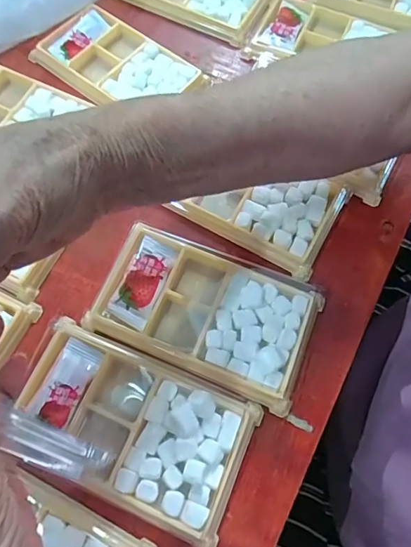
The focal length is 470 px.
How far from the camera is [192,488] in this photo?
0.878 ft

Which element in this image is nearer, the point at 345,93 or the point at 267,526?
the point at 345,93

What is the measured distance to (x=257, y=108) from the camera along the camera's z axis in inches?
8.47

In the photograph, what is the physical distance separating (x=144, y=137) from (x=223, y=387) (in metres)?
0.16

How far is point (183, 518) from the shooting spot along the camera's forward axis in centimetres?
26.2

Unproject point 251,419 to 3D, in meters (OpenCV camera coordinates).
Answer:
(0.026, 0.084, 0.284)

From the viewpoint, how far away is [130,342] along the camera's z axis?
0.30 meters

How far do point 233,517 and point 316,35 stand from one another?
0.37m

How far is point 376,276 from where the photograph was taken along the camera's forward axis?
1.074 feet

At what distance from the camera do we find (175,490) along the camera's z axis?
267 millimetres

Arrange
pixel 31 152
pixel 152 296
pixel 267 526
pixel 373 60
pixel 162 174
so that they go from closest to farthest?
pixel 31 152 → pixel 162 174 → pixel 373 60 → pixel 267 526 → pixel 152 296

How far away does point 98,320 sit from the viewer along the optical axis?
0.30 m

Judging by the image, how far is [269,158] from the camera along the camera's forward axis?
0.782ft

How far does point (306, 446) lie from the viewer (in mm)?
287

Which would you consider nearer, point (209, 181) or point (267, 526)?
point (209, 181)

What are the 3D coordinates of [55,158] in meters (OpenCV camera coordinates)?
(-0.055, -0.043, 0.168)

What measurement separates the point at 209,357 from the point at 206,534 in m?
0.09

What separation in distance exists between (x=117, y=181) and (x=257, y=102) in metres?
0.08

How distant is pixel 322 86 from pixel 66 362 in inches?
8.39

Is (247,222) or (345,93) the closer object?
(345,93)

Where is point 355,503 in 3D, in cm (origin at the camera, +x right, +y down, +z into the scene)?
(11.5, 17.6, 38.4)

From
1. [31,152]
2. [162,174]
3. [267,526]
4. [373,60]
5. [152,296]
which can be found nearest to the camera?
[31,152]

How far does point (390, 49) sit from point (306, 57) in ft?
0.15
